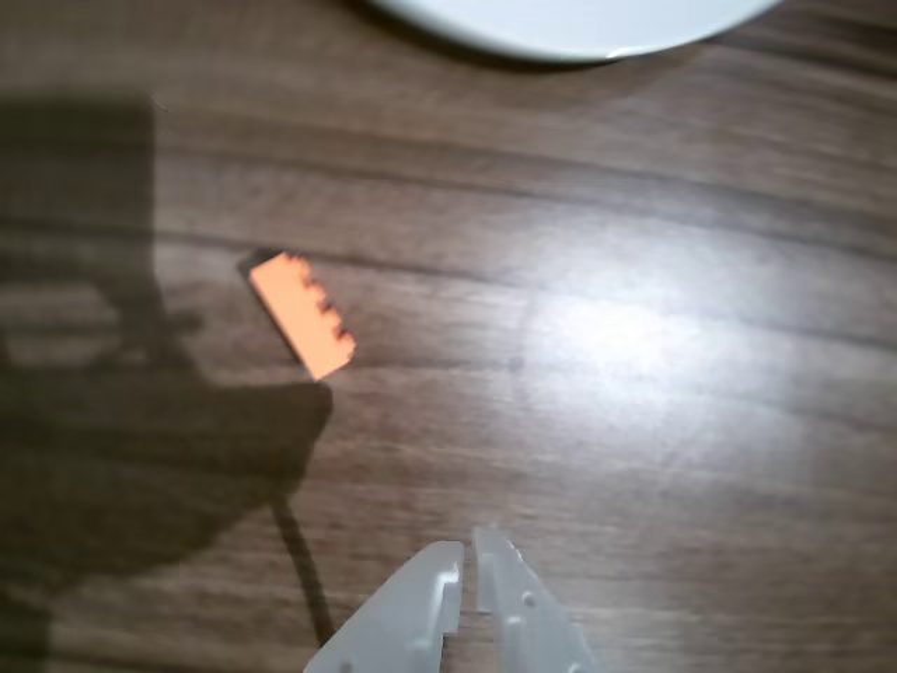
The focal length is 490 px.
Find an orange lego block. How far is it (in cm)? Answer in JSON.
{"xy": [282, 281], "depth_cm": 11.9}
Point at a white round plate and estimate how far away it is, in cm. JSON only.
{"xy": [571, 31], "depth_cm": 12.8}
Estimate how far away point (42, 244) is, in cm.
12.9
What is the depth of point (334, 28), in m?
0.13
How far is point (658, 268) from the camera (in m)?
0.14
